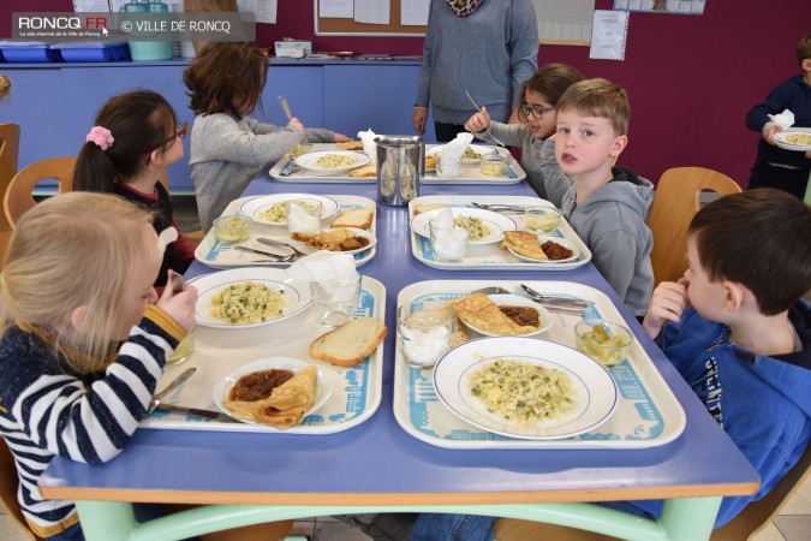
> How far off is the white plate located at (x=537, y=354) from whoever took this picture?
The white plate located at (x=537, y=354) sits 1.188m from the camera.
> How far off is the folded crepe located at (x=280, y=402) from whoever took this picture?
The folded crepe located at (x=280, y=402) sits 1.034m from the camera.
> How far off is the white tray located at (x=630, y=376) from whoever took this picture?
The white tray located at (x=630, y=376) sits 1.151m from the camera.
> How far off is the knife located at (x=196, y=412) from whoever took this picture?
The knife located at (x=196, y=412) sits 1.040m from the camera.
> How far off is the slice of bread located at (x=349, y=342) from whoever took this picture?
The slice of bread located at (x=349, y=342) sits 1.188m from the camera.
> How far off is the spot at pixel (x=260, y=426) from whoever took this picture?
The spot at pixel (x=260, y=426) sits 1.024m from the camera.
